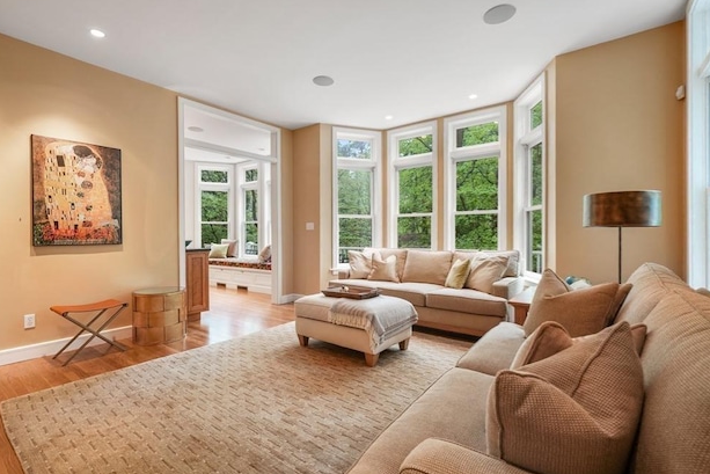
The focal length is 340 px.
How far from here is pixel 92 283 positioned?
3447mm

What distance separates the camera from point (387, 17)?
107 inches

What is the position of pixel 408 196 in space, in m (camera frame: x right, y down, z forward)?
(0.88, -0.67, 5.60)

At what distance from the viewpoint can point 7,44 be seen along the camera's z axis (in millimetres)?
2889

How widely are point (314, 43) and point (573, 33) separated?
7.54 feet

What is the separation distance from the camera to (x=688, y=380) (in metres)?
0.70

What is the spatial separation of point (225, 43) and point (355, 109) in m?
2.12

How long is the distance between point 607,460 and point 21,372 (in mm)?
3939

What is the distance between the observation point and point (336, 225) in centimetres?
555

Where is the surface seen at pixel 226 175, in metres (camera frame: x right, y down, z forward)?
(-3.18, -1.52, 8.32)

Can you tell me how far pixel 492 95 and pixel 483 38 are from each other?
1440mm

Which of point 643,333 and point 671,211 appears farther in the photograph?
point 671,211

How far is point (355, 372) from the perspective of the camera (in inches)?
110

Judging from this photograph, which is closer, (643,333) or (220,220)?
(643,333)

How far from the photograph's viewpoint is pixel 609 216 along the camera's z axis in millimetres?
2324

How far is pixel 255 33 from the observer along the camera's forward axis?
2891 mm

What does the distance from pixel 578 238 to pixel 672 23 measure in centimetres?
192

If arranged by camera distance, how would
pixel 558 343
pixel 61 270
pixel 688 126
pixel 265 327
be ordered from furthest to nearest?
pixel 265 327 > pixel 61 270 > pixel 688 126 > pixel 558 343

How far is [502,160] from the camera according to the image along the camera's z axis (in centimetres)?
465

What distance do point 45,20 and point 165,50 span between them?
0.84 meters

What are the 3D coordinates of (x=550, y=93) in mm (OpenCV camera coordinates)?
(2036, -1497, 3542)

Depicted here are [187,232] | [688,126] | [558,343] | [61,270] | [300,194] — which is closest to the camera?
[558,343]
